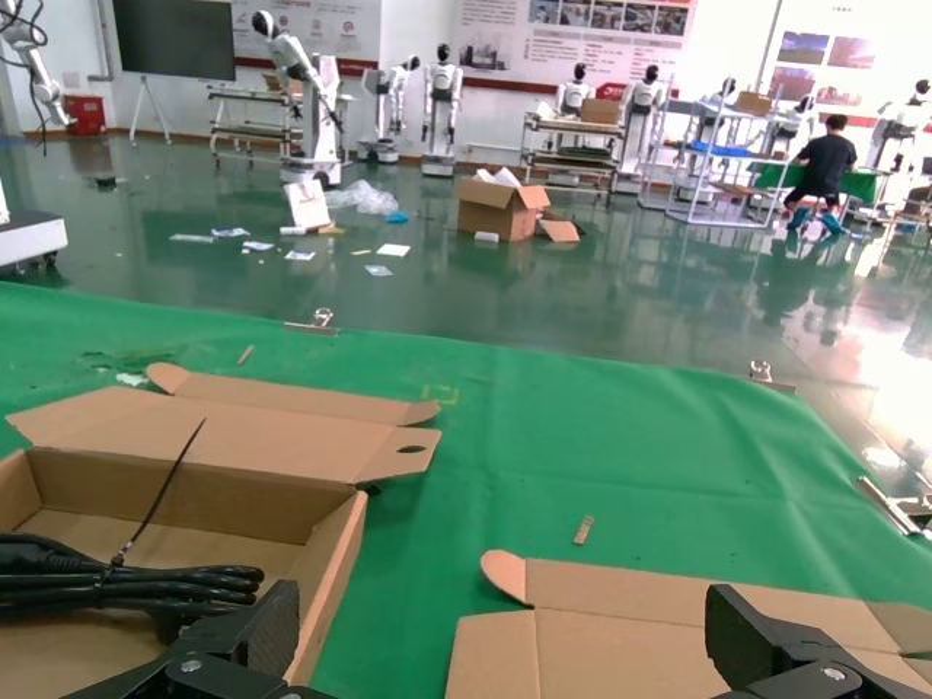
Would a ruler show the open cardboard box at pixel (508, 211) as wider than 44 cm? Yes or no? No.
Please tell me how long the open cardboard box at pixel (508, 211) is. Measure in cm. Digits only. 55.4
